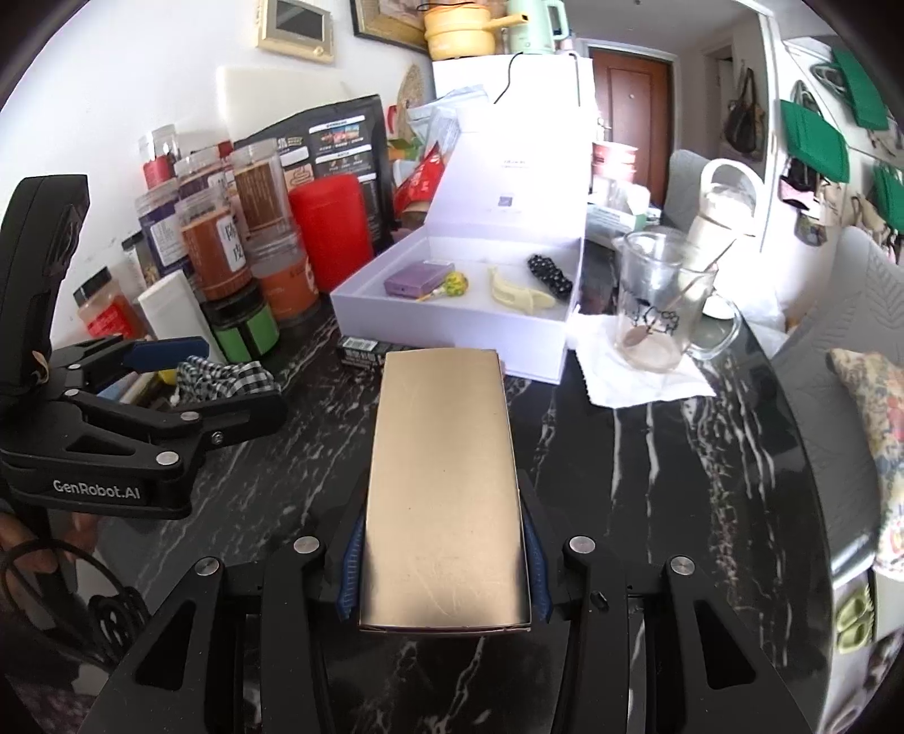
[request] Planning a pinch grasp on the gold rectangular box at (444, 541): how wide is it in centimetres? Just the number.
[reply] 4.4
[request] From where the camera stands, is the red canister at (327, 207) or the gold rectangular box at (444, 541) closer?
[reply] gold rectangular box
